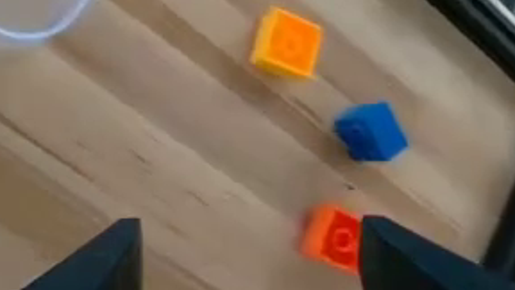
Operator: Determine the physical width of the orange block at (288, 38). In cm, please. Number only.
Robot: 3.8
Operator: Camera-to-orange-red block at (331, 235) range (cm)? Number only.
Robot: 34.5
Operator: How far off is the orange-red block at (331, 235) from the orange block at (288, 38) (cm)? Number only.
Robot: 11.9
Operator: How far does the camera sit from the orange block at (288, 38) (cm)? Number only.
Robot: 34.0
